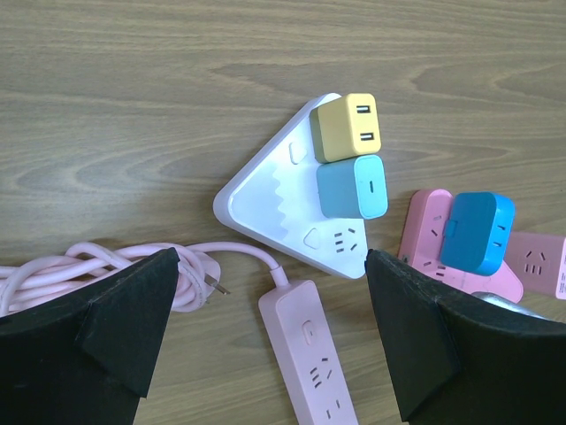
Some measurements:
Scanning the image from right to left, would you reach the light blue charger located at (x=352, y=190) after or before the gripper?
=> before
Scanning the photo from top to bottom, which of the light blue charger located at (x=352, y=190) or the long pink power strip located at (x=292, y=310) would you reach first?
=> the light blue charger
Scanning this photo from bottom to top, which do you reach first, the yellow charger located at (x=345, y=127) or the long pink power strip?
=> the long pink power strip
